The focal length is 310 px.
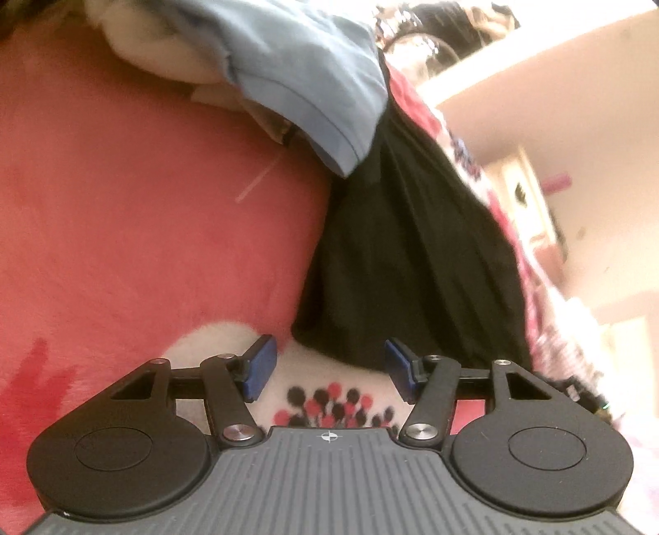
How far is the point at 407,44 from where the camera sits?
122.9 cm

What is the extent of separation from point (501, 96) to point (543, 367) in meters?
1.14

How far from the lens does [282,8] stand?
5.12 inches

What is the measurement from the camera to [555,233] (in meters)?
1.04

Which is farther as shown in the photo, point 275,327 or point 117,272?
point 275,327

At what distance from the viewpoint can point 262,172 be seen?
0.629 feet

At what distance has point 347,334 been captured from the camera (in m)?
0.18

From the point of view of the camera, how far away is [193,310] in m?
0.14

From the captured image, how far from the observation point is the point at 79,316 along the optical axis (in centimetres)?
10.0

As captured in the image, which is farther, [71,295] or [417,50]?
[417,50]

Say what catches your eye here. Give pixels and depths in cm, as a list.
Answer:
- light blue shirt [312,69]: 13.7 cm
- black garment [412,255]: 24.6 cm
- red bedspread [144,214]: 13.4 cm

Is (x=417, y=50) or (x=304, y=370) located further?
(x=417, y=50)

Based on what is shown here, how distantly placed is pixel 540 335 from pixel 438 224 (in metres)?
0.49

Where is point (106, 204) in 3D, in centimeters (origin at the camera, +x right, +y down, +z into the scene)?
(-11.4, -3.2, 12.0)

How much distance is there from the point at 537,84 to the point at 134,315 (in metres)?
1.51

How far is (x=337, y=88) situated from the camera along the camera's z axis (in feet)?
0.49

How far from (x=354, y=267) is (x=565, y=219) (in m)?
1.54

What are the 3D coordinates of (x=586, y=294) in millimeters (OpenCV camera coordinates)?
(1139, 117, 1041)
